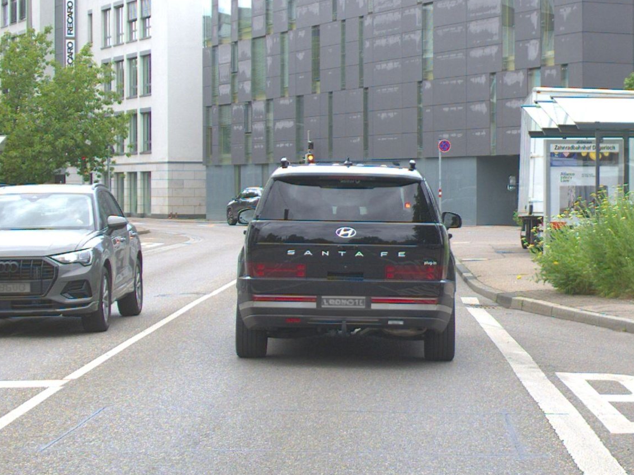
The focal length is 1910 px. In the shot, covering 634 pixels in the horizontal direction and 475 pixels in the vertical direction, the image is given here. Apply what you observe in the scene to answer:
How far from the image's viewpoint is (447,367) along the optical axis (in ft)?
53.3

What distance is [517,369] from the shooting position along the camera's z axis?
1598cm

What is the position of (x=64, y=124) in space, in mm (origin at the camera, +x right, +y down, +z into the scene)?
(-8510, -3801, 64798)

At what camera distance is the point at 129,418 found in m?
12.4

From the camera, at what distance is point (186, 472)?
1012 cm

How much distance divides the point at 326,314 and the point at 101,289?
5740 mm

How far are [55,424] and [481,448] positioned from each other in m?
2.83

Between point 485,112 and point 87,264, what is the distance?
56983mm

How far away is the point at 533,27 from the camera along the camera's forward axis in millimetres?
72211

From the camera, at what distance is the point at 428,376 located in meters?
15.3

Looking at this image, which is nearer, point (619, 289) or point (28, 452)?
point (28, 452)

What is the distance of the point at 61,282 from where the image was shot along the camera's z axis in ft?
65.4

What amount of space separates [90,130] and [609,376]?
50895mm

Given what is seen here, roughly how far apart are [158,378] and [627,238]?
1129 centimetres

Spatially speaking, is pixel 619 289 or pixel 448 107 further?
pixel 448 107

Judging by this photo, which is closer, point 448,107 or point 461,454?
point 461,454

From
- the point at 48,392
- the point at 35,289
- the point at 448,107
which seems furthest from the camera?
the point at 448,107

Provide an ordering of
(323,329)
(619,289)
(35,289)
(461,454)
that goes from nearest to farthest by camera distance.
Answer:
(461,454), (323,329), (35,289), (619,289)

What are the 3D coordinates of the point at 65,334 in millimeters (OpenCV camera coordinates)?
(-2631, 1002, 20072)

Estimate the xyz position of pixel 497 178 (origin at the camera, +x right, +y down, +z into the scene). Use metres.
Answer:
(7.19, -2.32, 75.97)

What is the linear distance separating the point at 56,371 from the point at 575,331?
23.7 ft

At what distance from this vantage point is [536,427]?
1199 cm

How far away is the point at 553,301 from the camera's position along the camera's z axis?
2472cm
